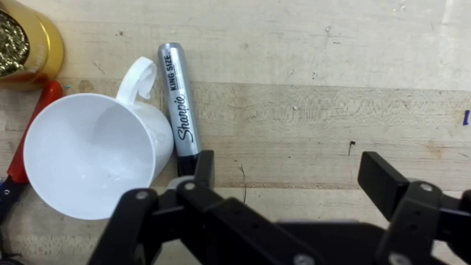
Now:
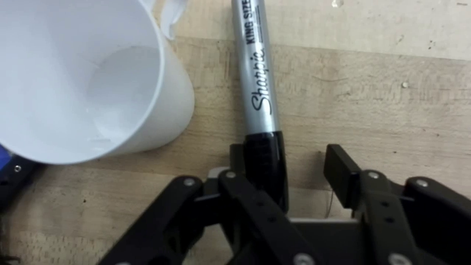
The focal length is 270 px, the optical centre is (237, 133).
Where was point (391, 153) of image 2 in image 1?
[287, 158]
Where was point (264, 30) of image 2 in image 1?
[183, 78]
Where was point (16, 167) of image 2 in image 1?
[5, 191]
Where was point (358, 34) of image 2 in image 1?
[260, 70]
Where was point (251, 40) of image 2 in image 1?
[174, 87]
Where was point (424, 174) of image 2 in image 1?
[310, 170]
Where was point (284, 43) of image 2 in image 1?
[204, 80]
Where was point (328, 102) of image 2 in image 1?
[240, 123]
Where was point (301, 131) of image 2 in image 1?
[221, 146]
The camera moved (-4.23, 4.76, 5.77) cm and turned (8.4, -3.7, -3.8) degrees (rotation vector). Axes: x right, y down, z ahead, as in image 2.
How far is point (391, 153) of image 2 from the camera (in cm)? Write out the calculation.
Same point in image 1: (287, 158)
Lens distortion: small
Corrected for the turn = (287, 158) rotated by (-8.4, 3.7, 3.8) degrees = (304, 203)
Shift in x = 304 − 391 = -87 px
Pixels from centre = 304 − 237 = 67 px
Depth = (focal length × move right − pixels from centre × move ahead) ÷ shift = (270 × (-4.23) − 67 × 5.77) ÷ (-87) = (-1142.1 − 386.59) ÷ (-87) = -1528.69 ÷ (-87) = 17.6 cm
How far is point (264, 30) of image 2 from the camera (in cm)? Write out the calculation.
Same point in image 1: (183, 78)
Lens distortion: small
Corrected for the turn = (183, 78) rotated by (-8.4, 3.7, 3.8) degrees = (204, 116)
Shift in y = 116 − 30 = 86 px
Pixels from centre = 116 − 133 = -17 px
Depth = (focal length × move down − pixels from centre × move ahead) ÷ shift = (270 × 4.76 − (-17) × 5.77) ÷ 86 = (1285.2 − (-98.09)) ÷ 86 = 1383.29 ÷ 86 = 16.1 cm
